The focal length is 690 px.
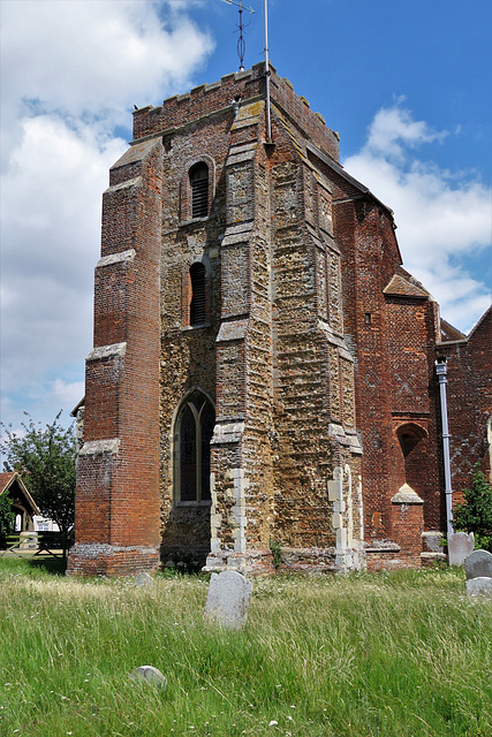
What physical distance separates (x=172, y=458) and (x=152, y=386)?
192cm

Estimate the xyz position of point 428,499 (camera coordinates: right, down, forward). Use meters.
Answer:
(4.83, 3.47, 18.33)

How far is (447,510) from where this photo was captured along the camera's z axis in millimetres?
17922

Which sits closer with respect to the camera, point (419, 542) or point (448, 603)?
point (448, 603)

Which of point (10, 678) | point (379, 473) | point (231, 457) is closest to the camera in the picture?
point (10, 678)

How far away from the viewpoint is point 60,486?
23500 mm

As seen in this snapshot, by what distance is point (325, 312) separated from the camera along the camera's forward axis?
16906 mm

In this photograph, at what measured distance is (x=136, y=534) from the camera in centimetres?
1633

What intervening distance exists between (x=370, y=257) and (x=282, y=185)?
3331mm

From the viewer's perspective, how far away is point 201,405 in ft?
57.8

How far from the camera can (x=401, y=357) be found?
754 inches

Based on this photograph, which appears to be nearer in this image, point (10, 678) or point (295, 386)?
point (10, 678)

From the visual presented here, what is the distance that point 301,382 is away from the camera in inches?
641

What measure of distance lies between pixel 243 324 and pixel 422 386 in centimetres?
601

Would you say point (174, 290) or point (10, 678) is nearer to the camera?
point (10, 678)

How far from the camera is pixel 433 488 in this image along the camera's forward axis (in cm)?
1836

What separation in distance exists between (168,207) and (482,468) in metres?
11.0

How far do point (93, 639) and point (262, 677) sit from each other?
2.25m

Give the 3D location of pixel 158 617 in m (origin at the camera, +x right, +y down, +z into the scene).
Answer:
(-1.06, 3.02, 8.38)

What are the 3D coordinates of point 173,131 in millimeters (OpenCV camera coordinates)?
(-2067, -6742, 19672)

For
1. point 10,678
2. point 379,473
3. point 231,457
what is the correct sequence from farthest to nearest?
1. point 379,473
2. point 231,457
3. point 10,678

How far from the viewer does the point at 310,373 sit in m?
16.2

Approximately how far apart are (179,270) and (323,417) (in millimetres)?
5865
